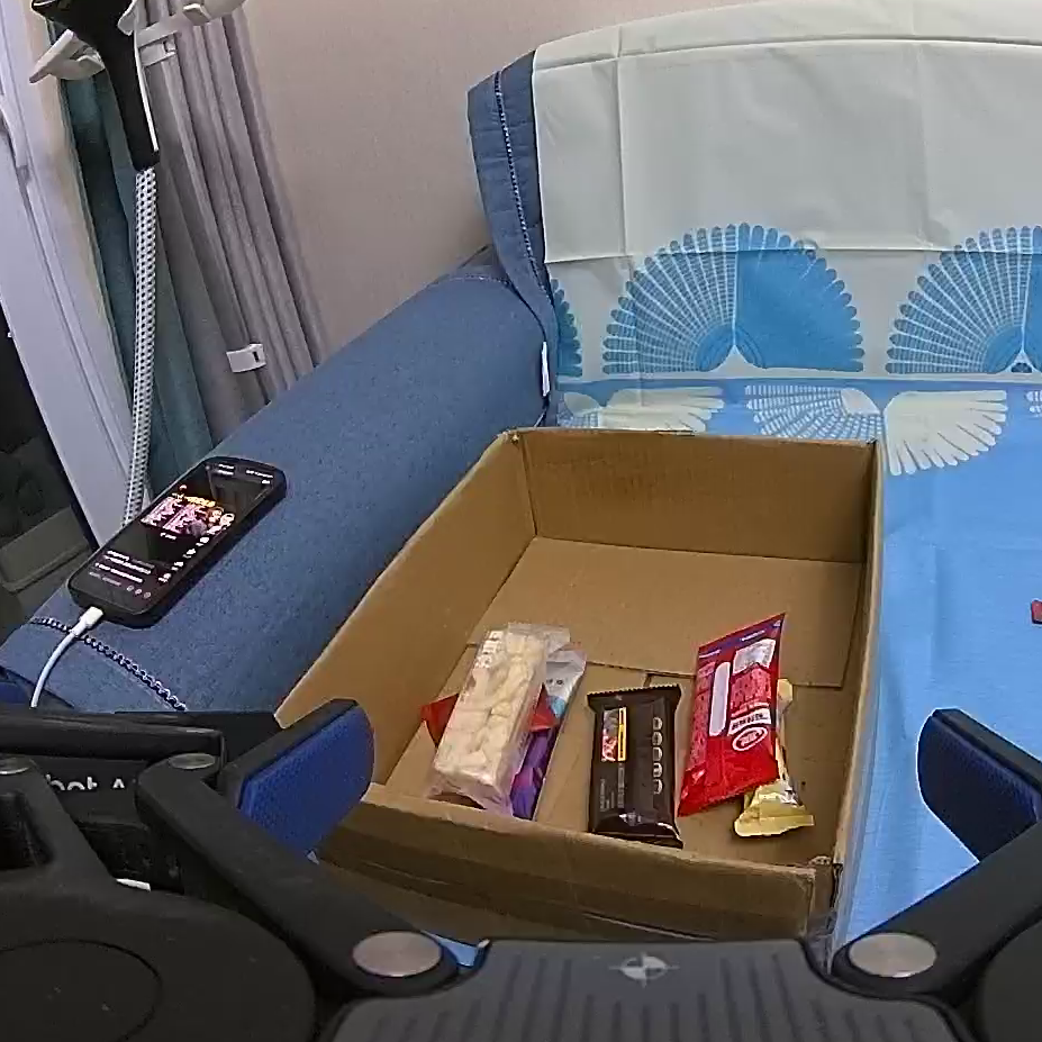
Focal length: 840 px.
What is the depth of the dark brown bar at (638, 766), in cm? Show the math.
Actual size ≈ 4.7 cm
Endpoints: (591, 766), (676, 766)
Apparent size = 676 - 591 = 85 px
Distance = focal length · actual size / apparent size = 840 · 4.7 / 85 = 46.4 cm
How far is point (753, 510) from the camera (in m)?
0.610
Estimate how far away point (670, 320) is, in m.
0.864
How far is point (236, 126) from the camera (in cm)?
98.9
